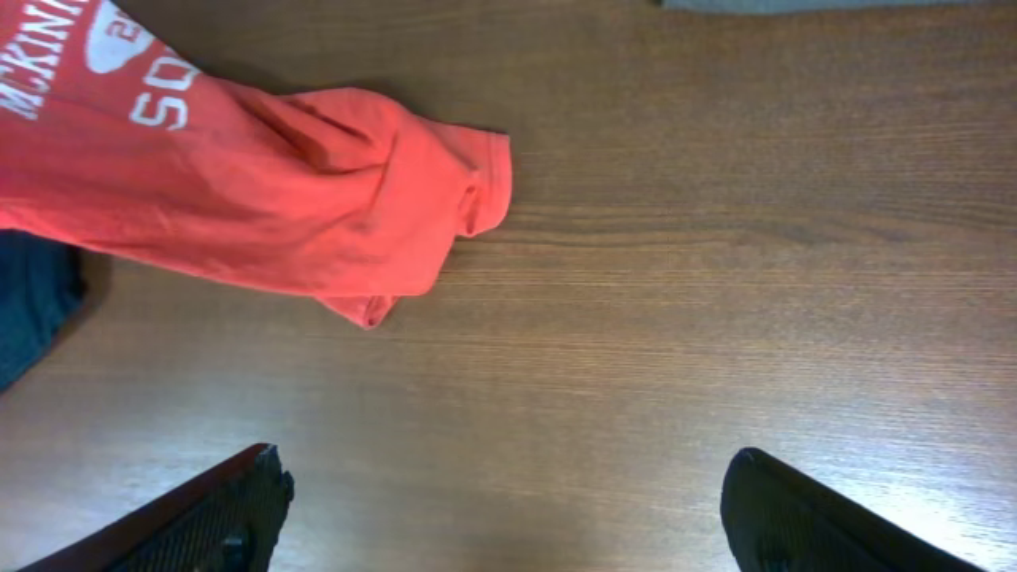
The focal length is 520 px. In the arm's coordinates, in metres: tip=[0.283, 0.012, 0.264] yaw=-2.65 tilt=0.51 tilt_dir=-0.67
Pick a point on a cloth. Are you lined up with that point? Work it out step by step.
Cloth: at (305, 193)
Where the gripper would land: (590, 350)
Error right in the image ≈ -0.215 m
Error up in the image ≈ 0.116 m
Image right, in the arm's axes = (cos(yaw), sin(yaw)) = (cos(-2.65), sin(-2.65)) = (-0.882, -0.472)
Image up, in the arm's axes = (-sin(yaw), cos(yaw)) = (0.472, -0.882)
Move = error right × image right + error up × image up = -0.215 × (-0.882, -0.472) + 0.116 × (0.472, -0.882) = (0.244, -0.001) m
Goal = tip + move = (0.283, 0.012) + (0.244, -0.001) = (0.527, 0.011) m
Length of the move = √(0.244² + (-0.001)²) = 0.244 m
Lined up (within 0.02 m)? 0.244 ≥ 0.02, so no
